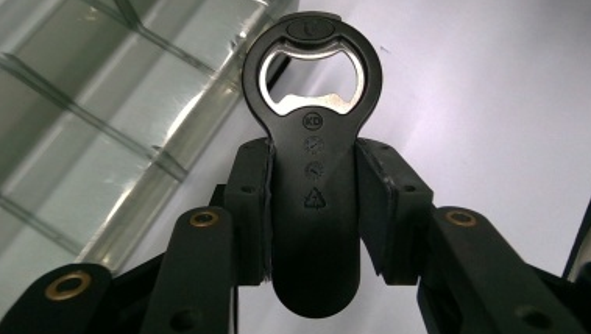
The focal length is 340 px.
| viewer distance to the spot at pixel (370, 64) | 0.097 m |
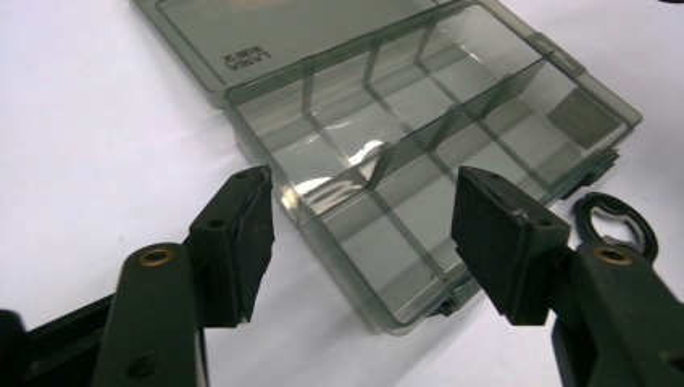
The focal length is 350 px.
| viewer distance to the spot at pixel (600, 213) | 0.213 m |
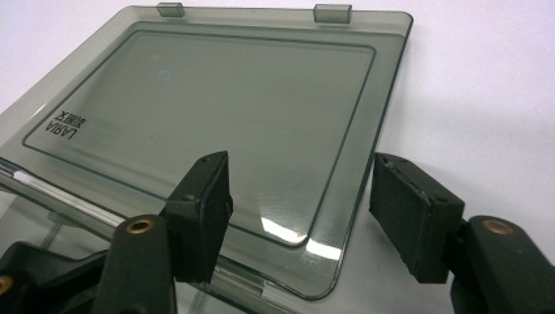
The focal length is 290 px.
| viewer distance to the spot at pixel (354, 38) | 0.153 m |
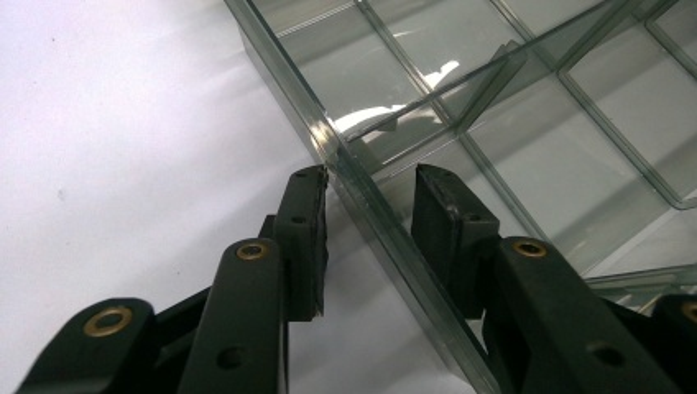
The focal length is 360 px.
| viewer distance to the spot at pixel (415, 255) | 0.063 m |
